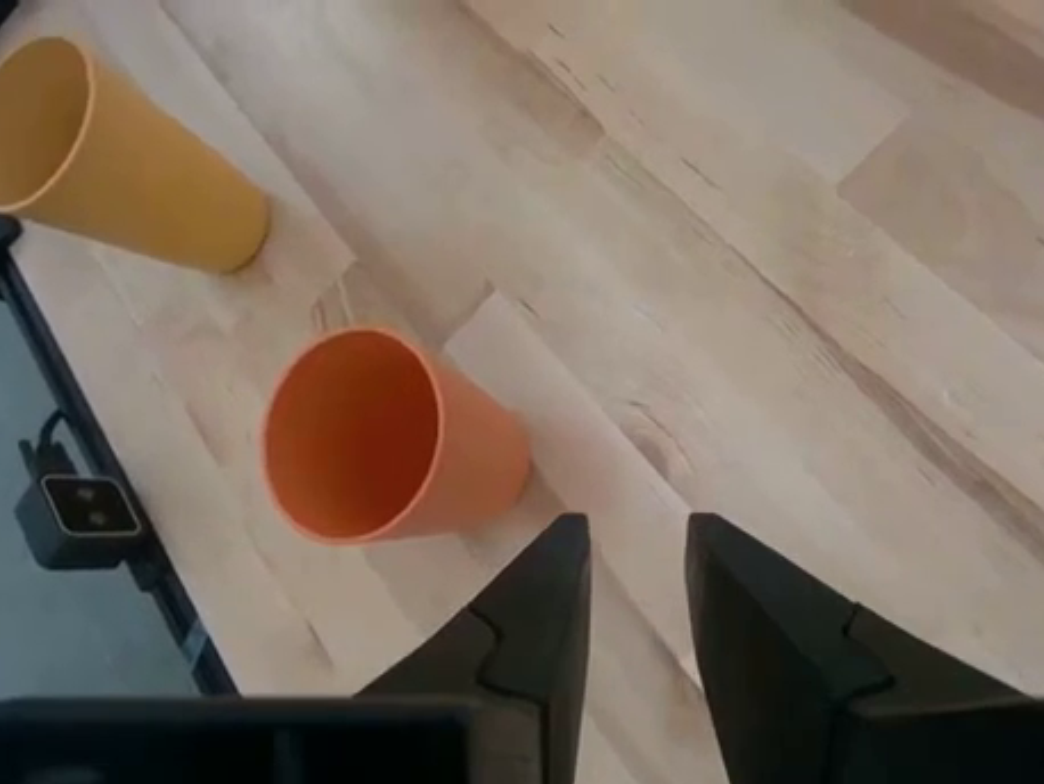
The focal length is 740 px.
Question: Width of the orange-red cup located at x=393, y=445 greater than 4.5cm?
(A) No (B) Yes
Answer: B

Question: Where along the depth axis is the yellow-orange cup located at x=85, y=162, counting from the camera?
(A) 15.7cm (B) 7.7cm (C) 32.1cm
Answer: C

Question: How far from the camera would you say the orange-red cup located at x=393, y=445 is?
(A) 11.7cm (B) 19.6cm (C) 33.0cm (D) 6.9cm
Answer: C

